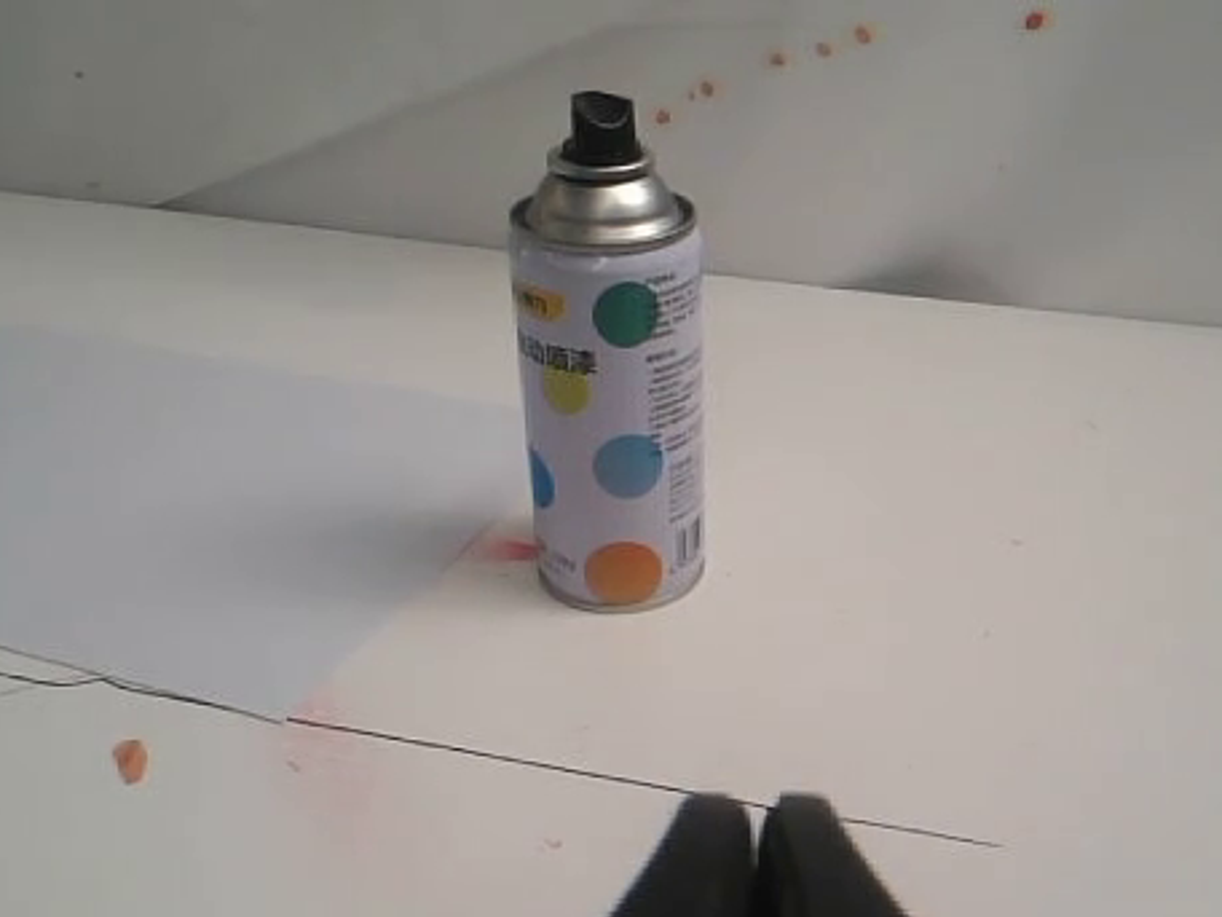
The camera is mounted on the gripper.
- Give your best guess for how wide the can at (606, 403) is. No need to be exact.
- 2 inches
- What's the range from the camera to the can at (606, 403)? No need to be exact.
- 16 inches
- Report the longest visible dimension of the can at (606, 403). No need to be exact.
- 7 inches
